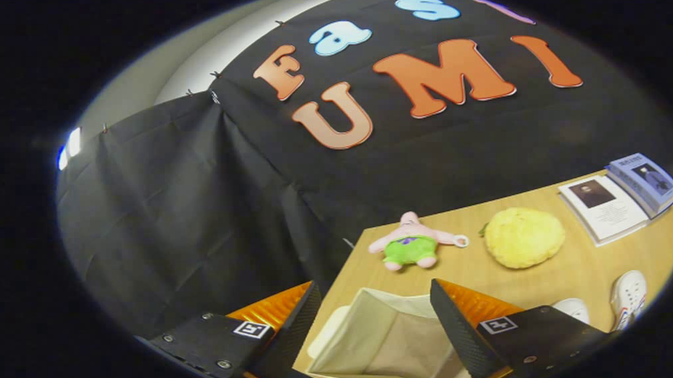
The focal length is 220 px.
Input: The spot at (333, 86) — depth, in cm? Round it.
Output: 75 cm
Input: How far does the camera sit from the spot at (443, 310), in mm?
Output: 98 mm
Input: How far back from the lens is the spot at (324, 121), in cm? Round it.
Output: 85 cm
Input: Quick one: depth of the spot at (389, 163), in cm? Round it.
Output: 82 cm
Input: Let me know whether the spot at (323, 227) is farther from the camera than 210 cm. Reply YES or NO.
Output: NO
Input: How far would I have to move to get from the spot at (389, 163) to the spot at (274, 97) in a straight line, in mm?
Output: 615 mm
